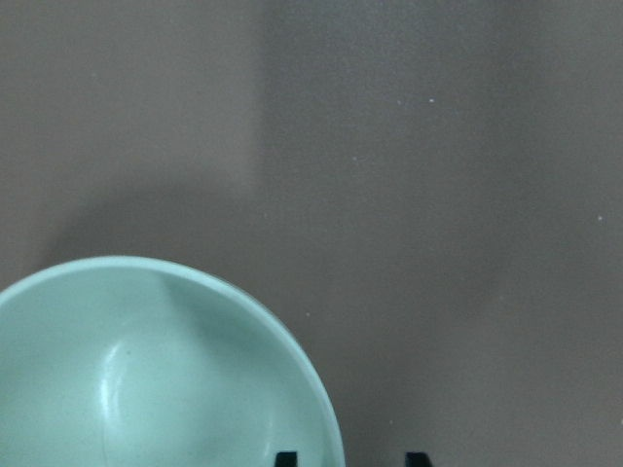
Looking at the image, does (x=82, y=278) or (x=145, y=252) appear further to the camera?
(x=145, y=252)

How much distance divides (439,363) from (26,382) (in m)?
0.160

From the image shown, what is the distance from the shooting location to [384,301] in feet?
0.615

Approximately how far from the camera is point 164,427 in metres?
0.188

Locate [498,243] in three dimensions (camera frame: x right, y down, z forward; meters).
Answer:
(0.076, 0.005, 0.184)

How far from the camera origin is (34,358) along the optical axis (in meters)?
0.163

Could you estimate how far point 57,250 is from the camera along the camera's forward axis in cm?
19.3

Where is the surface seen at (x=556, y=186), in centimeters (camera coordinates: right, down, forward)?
(9.9, -1.9, 18.2)

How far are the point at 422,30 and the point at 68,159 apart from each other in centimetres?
15.7

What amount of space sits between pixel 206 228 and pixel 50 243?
0.225 ft

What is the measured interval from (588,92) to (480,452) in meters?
0.154

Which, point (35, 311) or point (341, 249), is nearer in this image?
point (35, 311)

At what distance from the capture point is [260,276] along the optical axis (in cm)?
19.0

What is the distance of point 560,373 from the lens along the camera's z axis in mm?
186

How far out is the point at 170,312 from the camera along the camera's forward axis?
0.178 metres

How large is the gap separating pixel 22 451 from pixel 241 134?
0.149m

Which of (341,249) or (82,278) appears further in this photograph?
(341,249)

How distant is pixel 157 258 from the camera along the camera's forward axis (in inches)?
7.54

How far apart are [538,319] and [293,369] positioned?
10.5cm

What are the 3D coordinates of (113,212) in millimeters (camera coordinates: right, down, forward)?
(-85, -8, 191)

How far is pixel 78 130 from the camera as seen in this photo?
190mm
